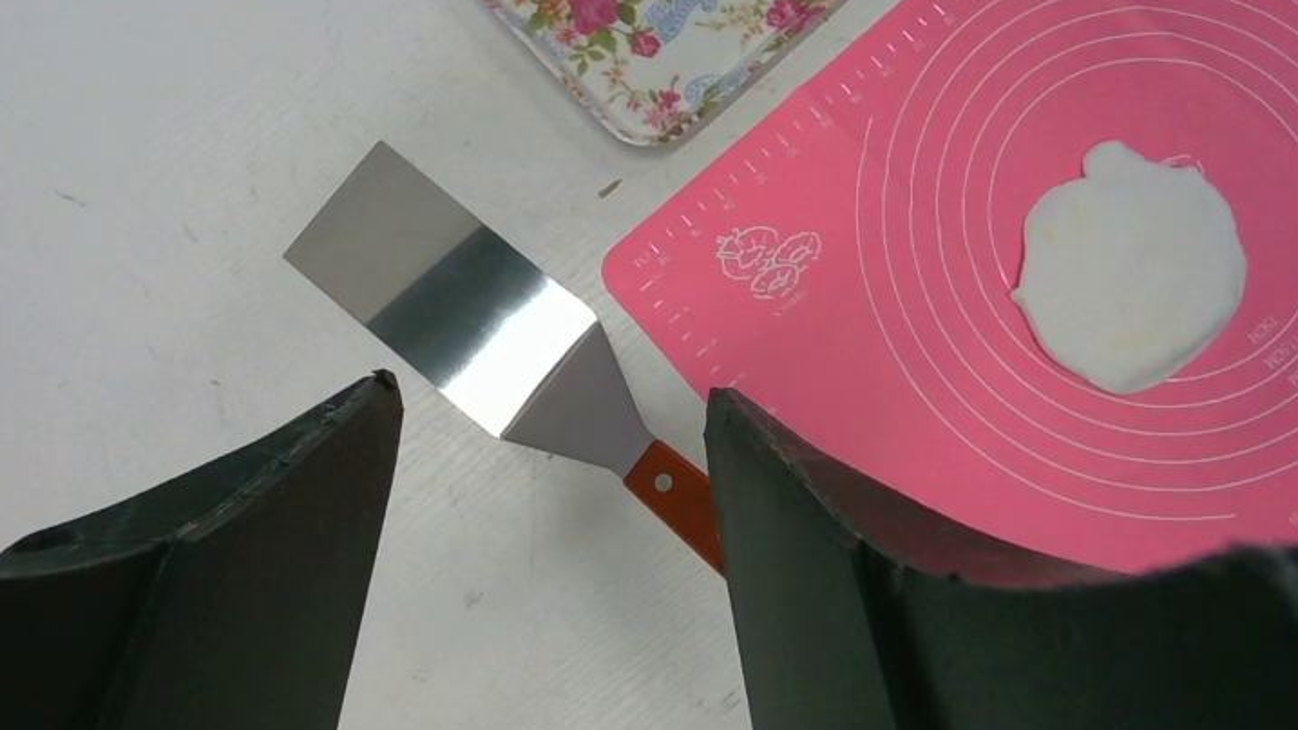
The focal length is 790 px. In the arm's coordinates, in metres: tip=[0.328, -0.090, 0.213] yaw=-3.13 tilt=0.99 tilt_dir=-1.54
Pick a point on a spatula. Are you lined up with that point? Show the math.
Spatula: pixel (480, 321)
Spot straight below the gripper: (583, 399)
Offset right in the image ≈ -0.048 m
Offset up in the image ≈ 0.036 m
Image right, in the arm's axes = (cos(yaw), sin(yaw)) = (cos(-3.13), sin(-3.13)) = (-1.000, -0.012)
Image up, in the arm's axes = (-sin(yaw), cos(yaw)) = (0.012, -1.000)
Move = offset right * image right + offset up * image up = -0.048 * (-1.000, -0.012) + 0.036 * (0.012, -1.000) = (0.048, -0.035) m
New position = tip + move = (0.328, -0.090) + (0.048, -0.035) = (0.376, -0.125) m
Length of the move = sqrt(0.048^2 + (-0.035)^2) = 0.059 m
Lined up (within 0.02 m)? 0.059 >= 0.02, so no
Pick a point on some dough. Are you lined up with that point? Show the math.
Dough: pixel (1130, 288)
Spot straight below the gripper: (583, 399)
Offset right in the image ≈ 0.240 m
Offset up in the image ≈ 0.049 m
Image right, in the arm's axes = (cos(yaw), sin(yaw)) = (cos(-3.13), sin(-3.13)) = (-1.000, -0.012)
Image up, in the arm's axes = (-sin(yaw), cos(yaw)) = (0.012, -1.000)
Move = offset right * image right + offset up * image up = 0.240 * (-1.000, -0.012) + 0.049 * (0.012, -1.000) = (-0.239, -0.052) m
New position = tip + move = (0.328, -0.090) + (-0.239, -0.052) = (0.089, -0.142) m
Length of the move = sqrt((-0.239)^2 + (-0.052)^2) = 0.245 m
Lined up (within 0.02 m)? 0.245 >= 0.02, so no
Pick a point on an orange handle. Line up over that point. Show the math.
Orange handle: pixel (667, 482)
Spot straight below the gripper: (583, 399)
Offset right in the image ≈ 0.033 m
Offset up in the image ≈ -0.030 m
Image right, in the arm's axes = (cos(yaw), sin(yaw)) = (cos(-3.13), sin(-3.13)) = (-1.000, -0.012)
Image up, in the arm's axes = (-sin(yaw), cos(yaw)) = (0.012, -1.000)
Move = offset right * image right + offset up * image up = 0.033 * (-1.000, -0.012) + (-0.030) * (0.012, -1.000) = (-0.033, 0.030) m
New position = tip + move = (0.328, -0.090) + (-0.033, 0.030) = (0.295, -0.060) m
Length of the move = sqrt((-0.033)^2 + 0.030^2) = 0.045 m
Lined up before moving (within 0.02 m)? 0.045 >= 0.02, so no
